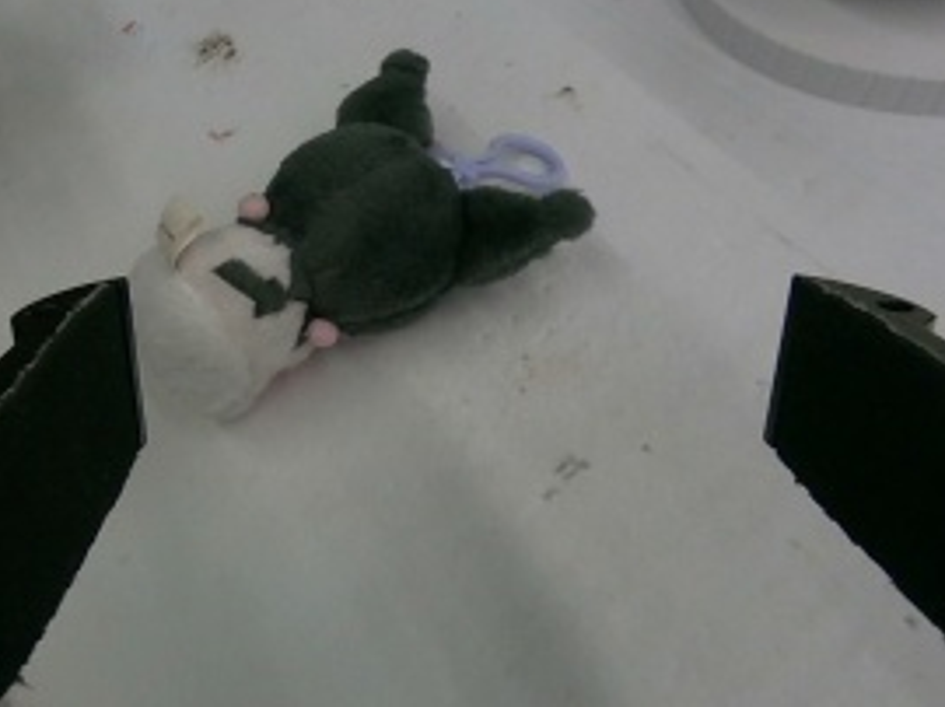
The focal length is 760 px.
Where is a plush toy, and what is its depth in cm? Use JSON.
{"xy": [376, 225], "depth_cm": 20.6}
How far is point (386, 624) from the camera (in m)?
0.193
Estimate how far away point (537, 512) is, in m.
0.201
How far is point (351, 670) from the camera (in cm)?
18.9
